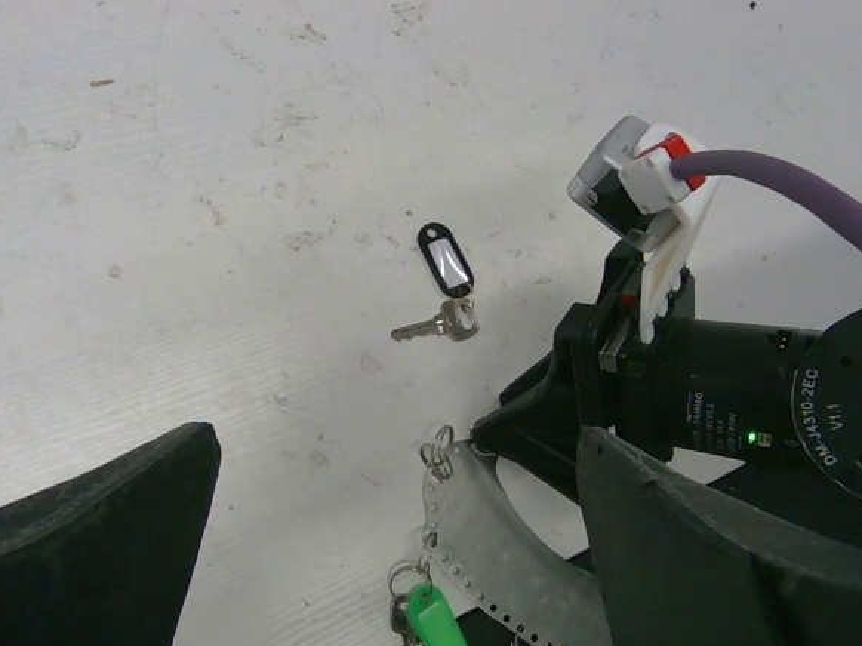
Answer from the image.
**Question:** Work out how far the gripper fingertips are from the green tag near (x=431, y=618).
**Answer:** Around 220mm

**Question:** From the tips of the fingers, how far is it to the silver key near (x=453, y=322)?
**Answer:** Around 232mm

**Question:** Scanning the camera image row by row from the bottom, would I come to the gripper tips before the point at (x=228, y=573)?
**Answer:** No

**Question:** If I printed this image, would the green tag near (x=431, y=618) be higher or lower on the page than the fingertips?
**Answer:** Lower

